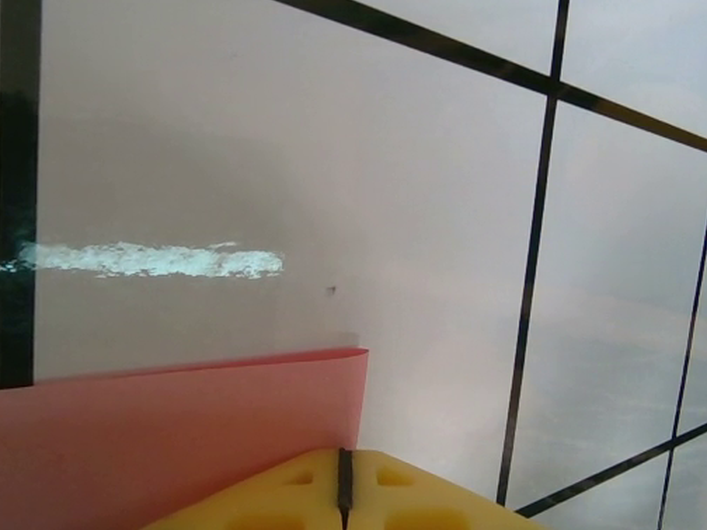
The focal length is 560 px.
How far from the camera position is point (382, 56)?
90 mm

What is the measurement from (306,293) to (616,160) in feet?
0.318

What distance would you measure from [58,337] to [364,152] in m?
0.052

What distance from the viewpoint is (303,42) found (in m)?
0.080

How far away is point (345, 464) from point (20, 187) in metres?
0.057

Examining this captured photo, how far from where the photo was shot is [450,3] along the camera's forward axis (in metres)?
0.098

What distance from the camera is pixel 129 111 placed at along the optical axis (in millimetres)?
66

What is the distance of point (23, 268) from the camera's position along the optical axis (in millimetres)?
61

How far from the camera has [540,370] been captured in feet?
0.434

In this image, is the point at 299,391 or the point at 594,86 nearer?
the point at 299,391

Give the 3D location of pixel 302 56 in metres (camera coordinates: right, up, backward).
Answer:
(-0.007, 0.030, -0.080)

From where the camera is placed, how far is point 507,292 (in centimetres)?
12.0

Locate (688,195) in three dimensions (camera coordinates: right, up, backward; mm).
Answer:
(103, 21, -172)

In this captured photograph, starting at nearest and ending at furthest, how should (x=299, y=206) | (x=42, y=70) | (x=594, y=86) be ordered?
1. (x=42, y=70)
2. (x=299, y=206)
3. (x=594, y=86)

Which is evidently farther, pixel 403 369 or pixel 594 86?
pixel 594 86

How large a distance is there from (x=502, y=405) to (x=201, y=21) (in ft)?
0.322

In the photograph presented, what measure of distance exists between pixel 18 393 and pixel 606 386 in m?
0.145

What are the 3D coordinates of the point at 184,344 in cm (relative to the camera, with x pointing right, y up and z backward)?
(-2.3, -1.1, -7.5)

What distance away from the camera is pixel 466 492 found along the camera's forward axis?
0.246 ft

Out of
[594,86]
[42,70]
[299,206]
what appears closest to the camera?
[42,70]

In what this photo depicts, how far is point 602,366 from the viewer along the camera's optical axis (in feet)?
0.500

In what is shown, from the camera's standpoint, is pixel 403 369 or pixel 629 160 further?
pixel 629 160
